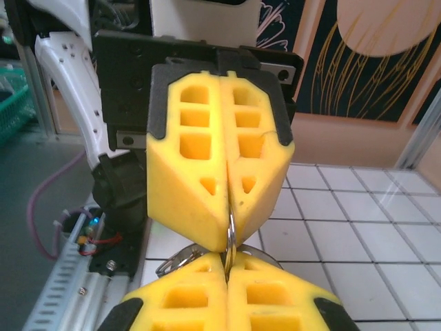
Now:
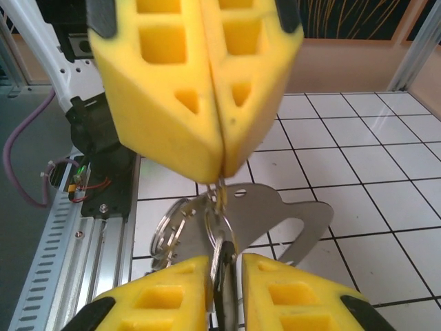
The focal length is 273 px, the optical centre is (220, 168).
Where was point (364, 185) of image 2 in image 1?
[375, 264]
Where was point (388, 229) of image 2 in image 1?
[403, 318]
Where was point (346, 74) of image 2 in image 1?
[355, 149]
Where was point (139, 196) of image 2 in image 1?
[147, 255]
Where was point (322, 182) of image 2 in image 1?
[331, 257]
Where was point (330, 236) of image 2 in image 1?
hidden
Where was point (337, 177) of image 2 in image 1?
[347, 253]
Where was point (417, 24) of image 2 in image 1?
[421, 111]
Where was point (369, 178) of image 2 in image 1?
[380, 257]
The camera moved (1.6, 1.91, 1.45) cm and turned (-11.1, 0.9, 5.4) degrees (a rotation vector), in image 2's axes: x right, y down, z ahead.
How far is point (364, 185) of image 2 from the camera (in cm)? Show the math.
Same point in image 1: (375, 264)
Lens distortion: small
Corrected for the turn = (375, 264) rotated by (11.1, -0.9, -5.4) degrees = (369, 193)
Disparity in y = 193 − 185 = 8 px, too small to triangulate
Depth by eye ≈ 49.3 cm
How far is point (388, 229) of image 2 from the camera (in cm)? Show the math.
Same point in image 1: (403, 318)
Lens distortion: small
Corrected for the turn = (403, 318) rotated by (11.1, -0.9, -5.4) degrees = (393, 238)
Disparity in y = 238 − 229 = 9 px, too small to triangulate
Depth by eye ≈ 42.9 cm
